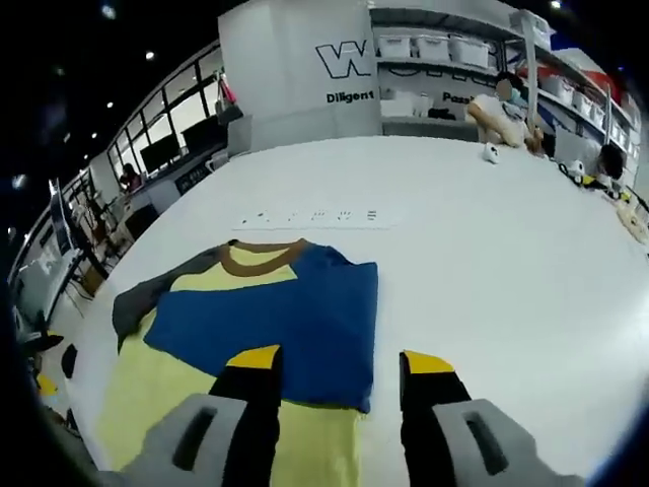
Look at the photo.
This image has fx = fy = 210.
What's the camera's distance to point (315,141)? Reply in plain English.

Maybe 81.1 centimetres.

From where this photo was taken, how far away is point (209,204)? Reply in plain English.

Its depth is about 48.7 centimetres.

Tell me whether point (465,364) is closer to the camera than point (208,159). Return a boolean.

True

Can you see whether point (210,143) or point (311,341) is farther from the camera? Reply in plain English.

Point (210,143), it's more distant.

